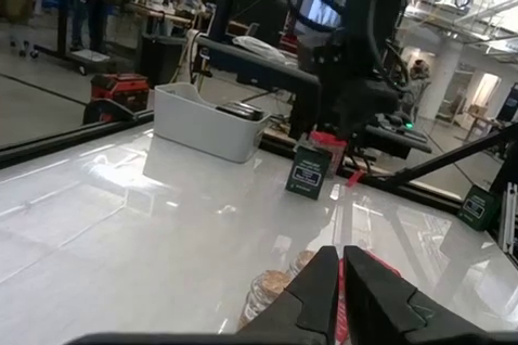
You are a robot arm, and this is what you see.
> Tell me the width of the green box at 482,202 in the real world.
6.5 cm
